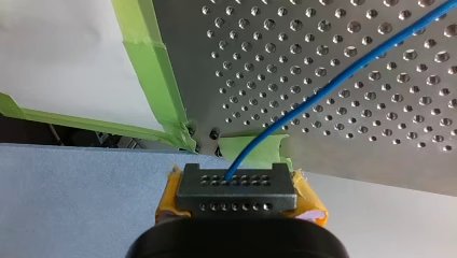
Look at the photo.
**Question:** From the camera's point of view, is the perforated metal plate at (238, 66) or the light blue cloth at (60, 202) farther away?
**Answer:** the light blue cloth

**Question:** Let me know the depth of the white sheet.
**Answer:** about 35.3cm

